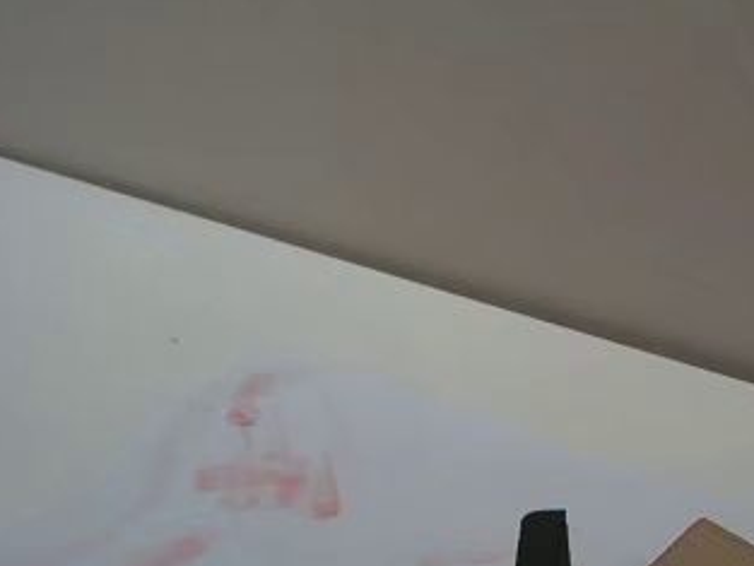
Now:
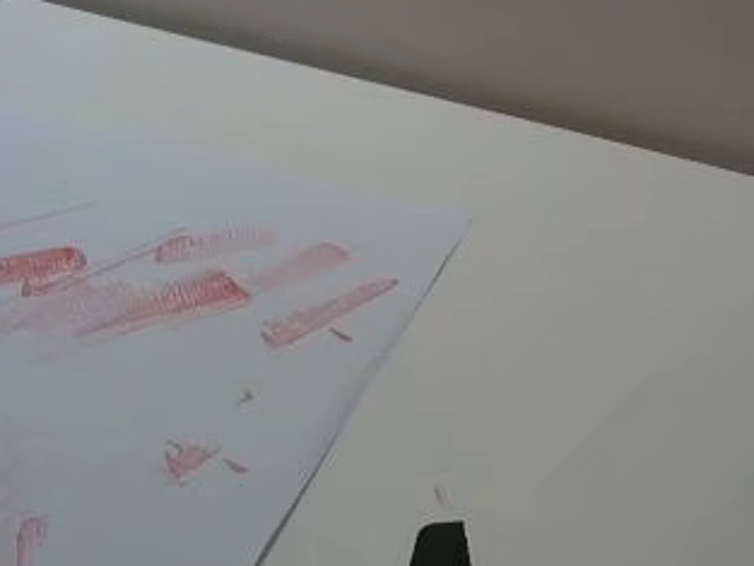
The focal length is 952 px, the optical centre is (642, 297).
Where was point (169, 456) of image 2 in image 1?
out of view
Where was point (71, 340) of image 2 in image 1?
out of view
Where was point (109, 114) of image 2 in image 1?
[573, 432]
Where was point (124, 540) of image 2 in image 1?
out of view
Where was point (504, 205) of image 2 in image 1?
out of view
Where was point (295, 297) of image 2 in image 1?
out of view
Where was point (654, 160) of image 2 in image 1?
out of view
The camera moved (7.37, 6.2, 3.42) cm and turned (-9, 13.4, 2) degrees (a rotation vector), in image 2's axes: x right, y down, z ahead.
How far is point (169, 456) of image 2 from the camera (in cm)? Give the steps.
Same point in image 1: out of view, so can't triangulate
Depth ≈ 23.6 cm
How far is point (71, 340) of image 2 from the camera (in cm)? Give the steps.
Same point in image 1: out of view, so can't triangulate
Depth ≈ 25.8 cm
